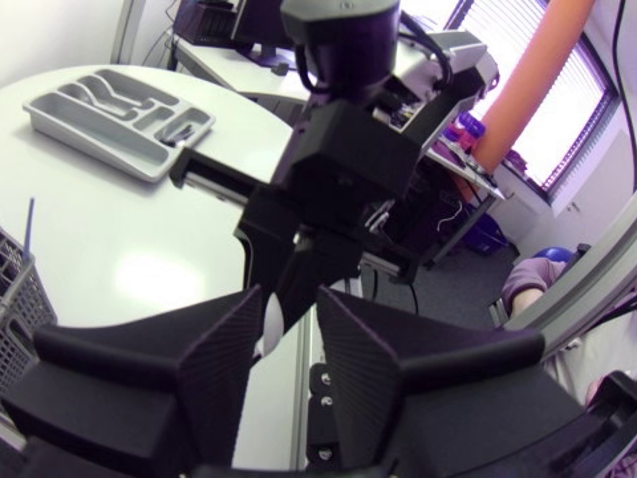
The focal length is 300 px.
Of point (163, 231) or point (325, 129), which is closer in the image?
point (325, 129)

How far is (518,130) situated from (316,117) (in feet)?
7.676

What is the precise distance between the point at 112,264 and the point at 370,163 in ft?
1.174

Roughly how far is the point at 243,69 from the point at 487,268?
2549mm

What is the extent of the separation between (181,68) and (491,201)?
1924mm

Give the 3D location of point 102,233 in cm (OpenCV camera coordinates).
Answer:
(-29.8, -0.3, 34.1)

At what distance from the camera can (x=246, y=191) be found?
160 millimetres

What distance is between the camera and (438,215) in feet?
5.538

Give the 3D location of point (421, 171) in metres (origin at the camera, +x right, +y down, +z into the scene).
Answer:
(0.679, -0.426, 1.856)

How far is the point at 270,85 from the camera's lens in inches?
40.79

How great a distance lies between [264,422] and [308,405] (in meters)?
0.058

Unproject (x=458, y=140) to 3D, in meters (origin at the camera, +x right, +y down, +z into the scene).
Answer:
(1.013, -0.678, 1.899)

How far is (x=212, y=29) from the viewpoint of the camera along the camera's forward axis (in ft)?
3.429

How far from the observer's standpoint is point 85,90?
1.457 feet

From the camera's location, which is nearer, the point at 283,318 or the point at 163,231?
the point at 283,318

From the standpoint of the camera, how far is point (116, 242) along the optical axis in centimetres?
34.5

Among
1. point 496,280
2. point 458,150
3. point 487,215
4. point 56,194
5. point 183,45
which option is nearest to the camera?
point 56,194

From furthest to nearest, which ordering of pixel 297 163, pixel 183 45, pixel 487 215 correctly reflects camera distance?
pixel 487 215
pixel 183 45
pixel 297 163

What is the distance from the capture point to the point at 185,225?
42.6 cm

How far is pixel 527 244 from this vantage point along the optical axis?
10.108ft

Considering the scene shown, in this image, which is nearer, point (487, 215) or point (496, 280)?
point (496, 280)

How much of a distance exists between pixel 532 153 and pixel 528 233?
1.004 meters

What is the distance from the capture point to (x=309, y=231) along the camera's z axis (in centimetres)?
16.7
